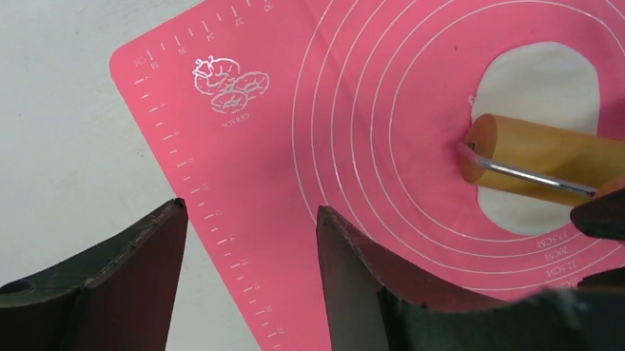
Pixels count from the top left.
From the camera's view, the hand is located, with respect to the roller, on the left.
Increasing the gripper's distance from the dough requires a lateral move to the left.
Considering only the image's vertical axis, the way the roller lies from the dough is down.
